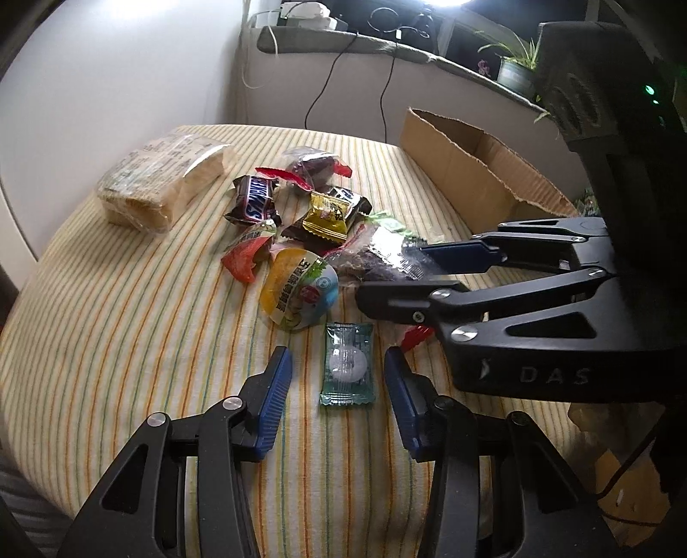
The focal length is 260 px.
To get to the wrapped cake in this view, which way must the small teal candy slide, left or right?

left

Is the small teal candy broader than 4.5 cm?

No.

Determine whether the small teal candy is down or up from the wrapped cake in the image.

down

